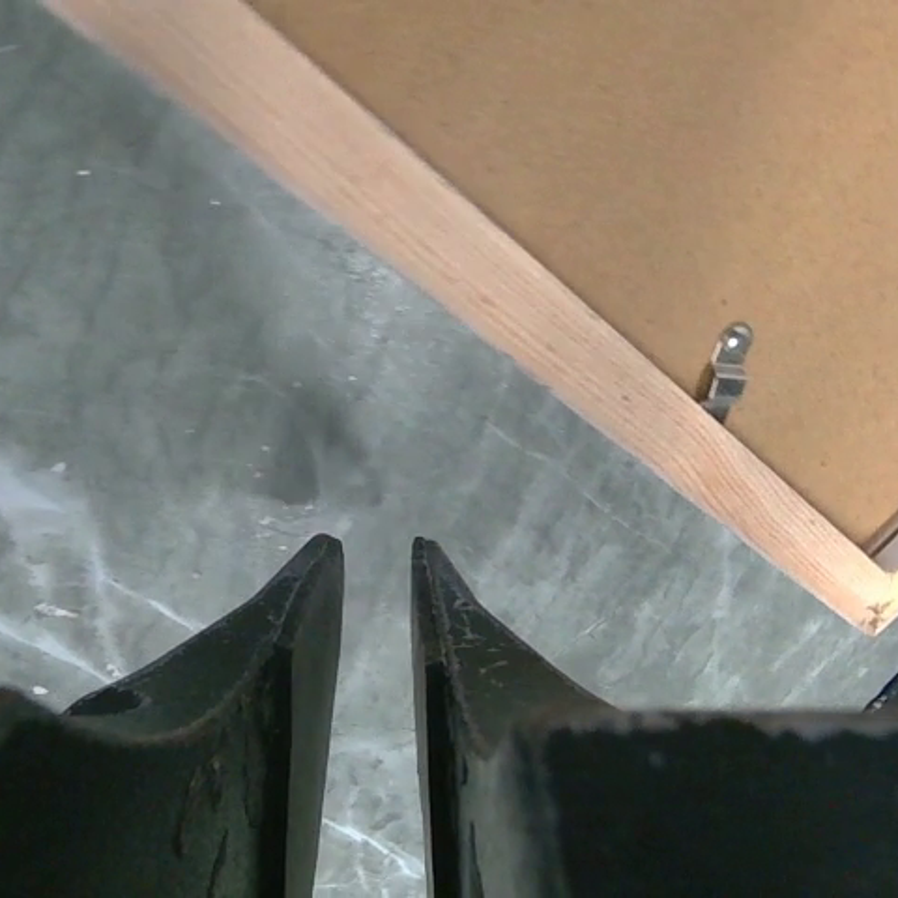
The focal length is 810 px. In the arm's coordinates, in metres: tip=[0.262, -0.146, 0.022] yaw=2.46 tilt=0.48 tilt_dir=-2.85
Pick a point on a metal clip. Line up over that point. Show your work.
Metal clip: pixel (726, 375)
Going straight down, the gripper lands at: (355, 504)
Error right in the picture ≈ 0.073 m
Error up in the picture ≈ 0.024 m
Picture right, in the arm's axes = (cos(yaw), sin(yaw)) = (cos(2.46), sin(2.46)) = (-0.777, 0.630)
Picture up, in the arm's axes = (-sin(yaw), cos(yaw)) = (-0.630, -0.777)
Move = error right * picture right + error up * picture up = 0.073 * (-0.777, 0.630) + 0.024 * (-0.630, -0.777) = (-0.072, 0.027) m
Target = tip + move = (0.262, -0.146) + (-0.072, 0.027) = (0.190, -0.119) m
Distance to move = sqrt((-0.072)^2 + 0.027^2) = 0.077 m
Lined up before moving (within 0.02 m)? 0.077 >= 0.02, so no
